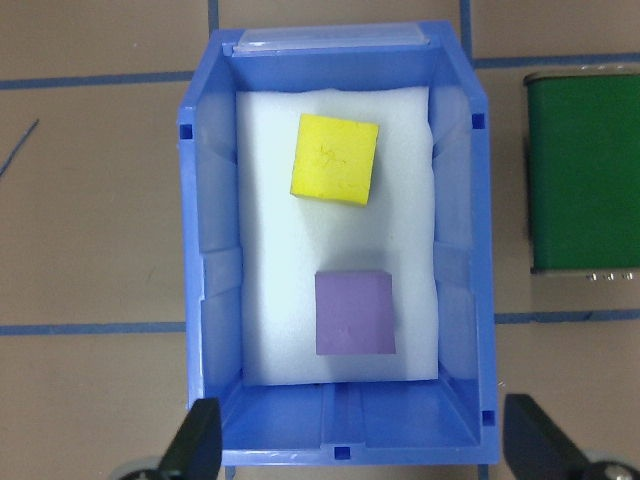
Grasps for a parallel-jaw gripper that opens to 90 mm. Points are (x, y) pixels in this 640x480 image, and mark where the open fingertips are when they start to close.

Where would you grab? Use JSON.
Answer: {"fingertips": [[304, 308], [402, 306]]}

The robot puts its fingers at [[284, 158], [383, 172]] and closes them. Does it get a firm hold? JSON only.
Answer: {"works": true}

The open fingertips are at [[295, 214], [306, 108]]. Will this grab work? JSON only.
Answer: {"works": true}

